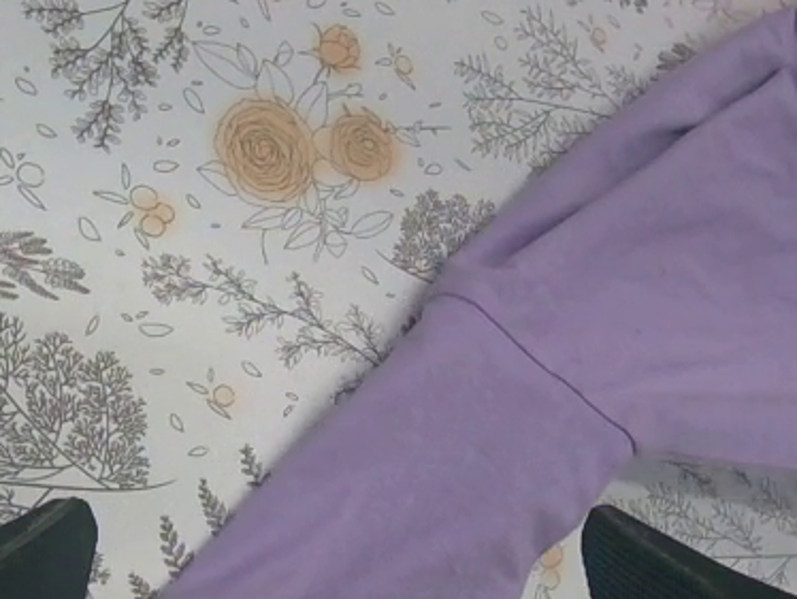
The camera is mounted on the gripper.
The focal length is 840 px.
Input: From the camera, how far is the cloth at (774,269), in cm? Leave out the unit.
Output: 39.7
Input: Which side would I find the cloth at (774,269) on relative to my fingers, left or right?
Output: right
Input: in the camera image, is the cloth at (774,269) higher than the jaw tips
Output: yes
